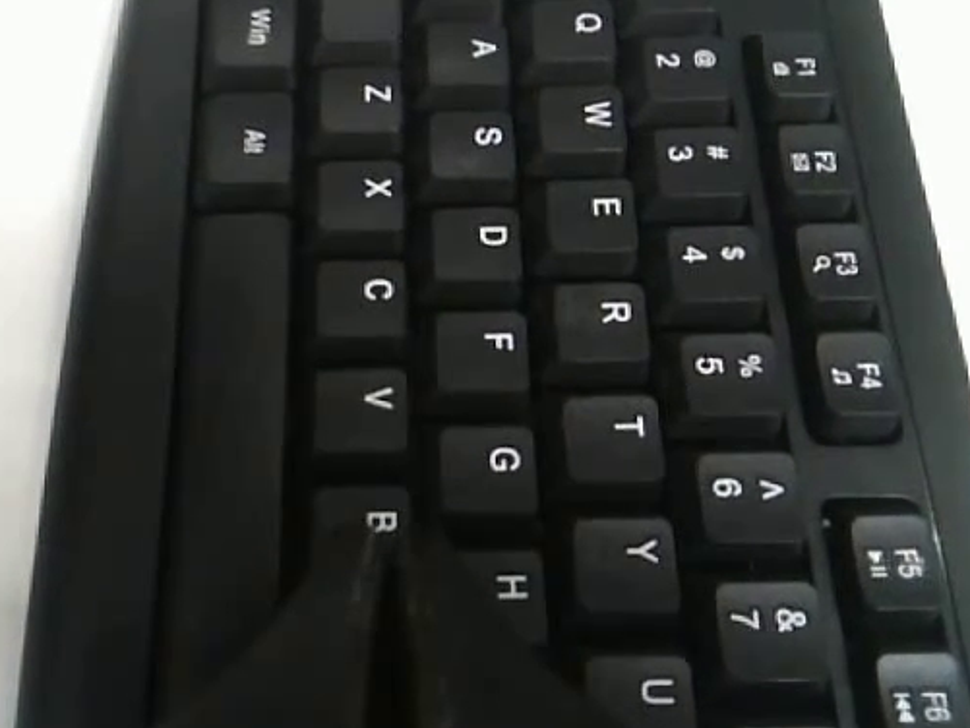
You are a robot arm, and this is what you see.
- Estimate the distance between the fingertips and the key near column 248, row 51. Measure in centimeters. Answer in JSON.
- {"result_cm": 10.7}
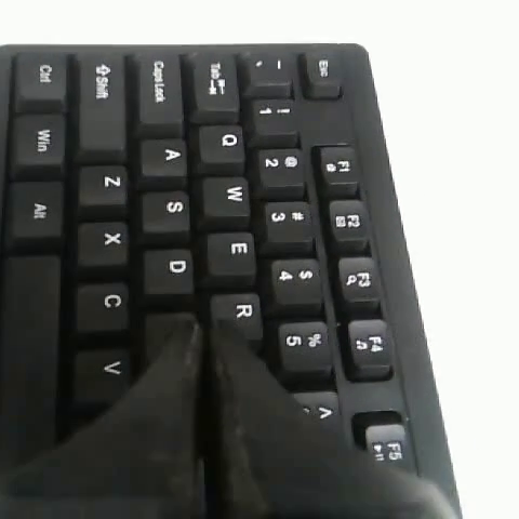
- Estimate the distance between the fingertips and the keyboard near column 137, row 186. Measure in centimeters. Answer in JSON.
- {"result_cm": 7.1}
